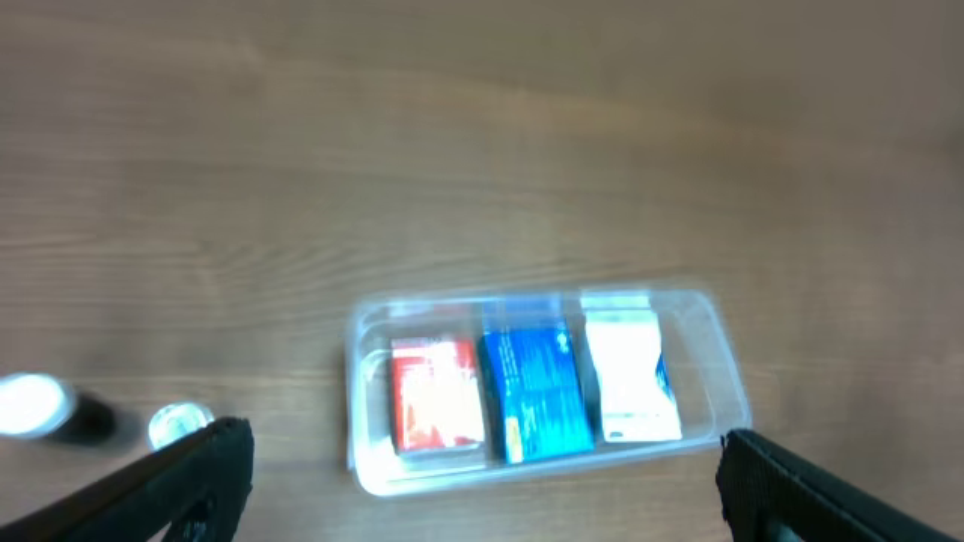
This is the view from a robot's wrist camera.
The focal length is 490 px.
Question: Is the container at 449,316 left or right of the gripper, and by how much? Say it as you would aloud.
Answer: three centimetres left

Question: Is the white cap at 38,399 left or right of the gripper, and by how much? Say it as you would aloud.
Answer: twenty-five centimetres left

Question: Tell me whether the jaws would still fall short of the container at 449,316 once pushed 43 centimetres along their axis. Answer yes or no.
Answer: no

